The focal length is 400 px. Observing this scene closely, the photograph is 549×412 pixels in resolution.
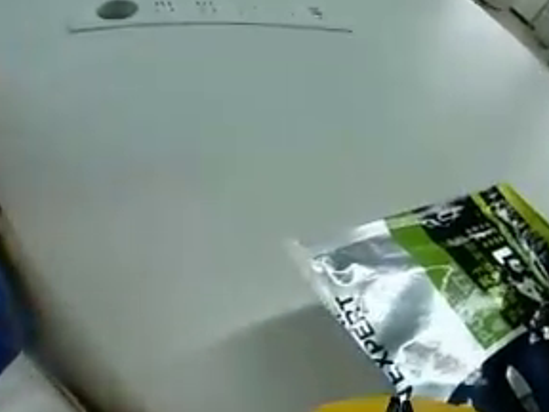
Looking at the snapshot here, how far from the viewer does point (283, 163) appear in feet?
0.822

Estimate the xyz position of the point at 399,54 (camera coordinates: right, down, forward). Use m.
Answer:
(0.126, -0.163, 0.394)

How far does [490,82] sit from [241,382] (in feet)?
1.460

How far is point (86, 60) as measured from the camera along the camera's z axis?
0.265m

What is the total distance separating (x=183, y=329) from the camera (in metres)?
0.173

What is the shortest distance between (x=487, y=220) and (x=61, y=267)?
21.1 cm

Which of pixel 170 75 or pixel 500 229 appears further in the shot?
pixel 170 75

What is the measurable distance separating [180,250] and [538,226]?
0.185m

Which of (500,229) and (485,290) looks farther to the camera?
(500,229)

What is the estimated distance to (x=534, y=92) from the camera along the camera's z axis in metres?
0.465

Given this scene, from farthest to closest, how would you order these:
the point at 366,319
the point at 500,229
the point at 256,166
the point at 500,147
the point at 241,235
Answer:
1. the point at 500,147
2. the point at 256,166
3. the point at 241,235
4. the point at 500,229
5. the point at 366,319

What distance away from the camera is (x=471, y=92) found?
0.392 metres

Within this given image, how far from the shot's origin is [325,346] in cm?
18.2

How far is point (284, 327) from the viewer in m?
0.185

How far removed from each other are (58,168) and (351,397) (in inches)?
7.66

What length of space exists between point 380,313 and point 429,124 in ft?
0.779

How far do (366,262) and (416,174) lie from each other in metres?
0.152

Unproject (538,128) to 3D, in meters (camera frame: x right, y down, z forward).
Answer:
(0.304, -0.095, 0.393)

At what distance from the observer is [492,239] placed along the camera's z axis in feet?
0.558

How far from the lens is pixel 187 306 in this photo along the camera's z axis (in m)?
0.181

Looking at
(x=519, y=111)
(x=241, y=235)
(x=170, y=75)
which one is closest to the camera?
(x=241, y=235)

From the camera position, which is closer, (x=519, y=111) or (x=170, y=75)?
(x=170, y=75)

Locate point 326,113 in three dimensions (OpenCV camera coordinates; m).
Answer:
(0.037, -0.068, 0.292)
